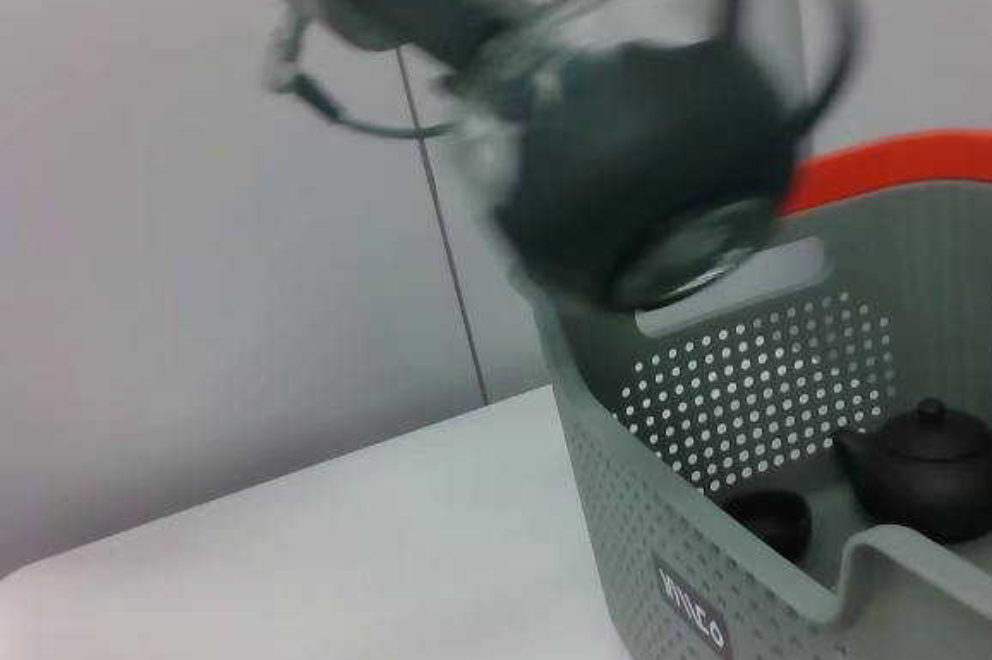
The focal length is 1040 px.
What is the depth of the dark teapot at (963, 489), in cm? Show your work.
True span ~ 6.9 cm
Endpoints: (939, 401), (976, 537)
Span in the image = sqrt((976 - 939)**2 + (537 - 401)**2) = 141 px
Distance = focal length * true span / span in the image = 1040 * 6.9 / 141 = 50.9 cm
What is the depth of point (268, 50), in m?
0.688
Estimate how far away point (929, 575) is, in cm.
21.7
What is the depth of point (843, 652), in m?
0.271
